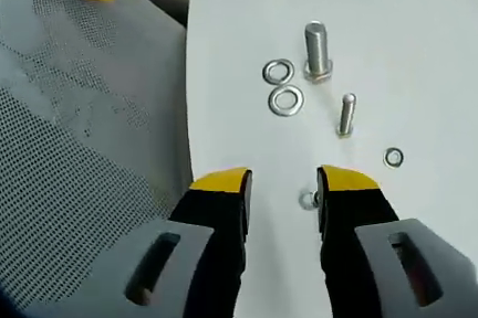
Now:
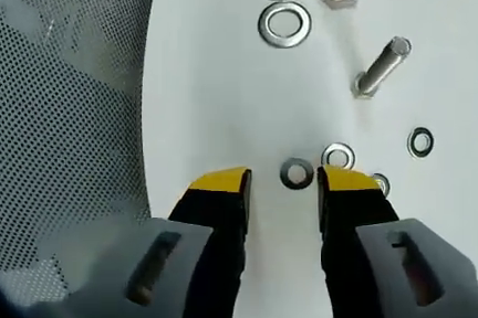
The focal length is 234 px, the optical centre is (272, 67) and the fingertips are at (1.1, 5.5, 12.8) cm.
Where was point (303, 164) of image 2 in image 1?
[312, 192]
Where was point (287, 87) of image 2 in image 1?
[293, 141]
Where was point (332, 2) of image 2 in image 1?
[315, 80]
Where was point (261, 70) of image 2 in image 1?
[275, 132]
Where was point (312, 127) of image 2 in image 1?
[313, 163]
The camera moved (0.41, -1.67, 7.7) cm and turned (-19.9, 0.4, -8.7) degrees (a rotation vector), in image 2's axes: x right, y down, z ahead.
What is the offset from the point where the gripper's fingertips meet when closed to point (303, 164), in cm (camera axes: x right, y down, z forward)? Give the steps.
Same point in image 1: (312, 192)
Lens distortion: too large to triangulate
Depth ≈ 12.6 cm
Right of the camera ≈ 1.8 cm
Down from the camera ≈ 5.7 cm
Offset = (right, down, depth) − fingertips = (1.8, 5.7, 12.6) − (1.1, 5.5, 12.8) = (0.7, 0.2, -0.2) cm
Between the fingers? yes
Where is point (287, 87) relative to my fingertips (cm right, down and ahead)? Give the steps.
Same point in image 1: (293, 141)
Lens distortion: too large to triangulate
Depth ≈ 14.4 cm
Right of the camera = (x − centre x) × depth ÷ focal length = (287 − 272) × 14.4 ÷ 234 = 0.9 cm
Down from the camera = (y − centre y) × depth ÷ focal length = (87 − 67) × 14.4 ÷ 234 = 1.2 cm
Offset = (right, down, depth) − fingertips = (0.9, 1.2, 14.4) − (1.1, 5.5, 12.8) = (-0.2, -4.3, 1.6) cm
Between the fingers? no
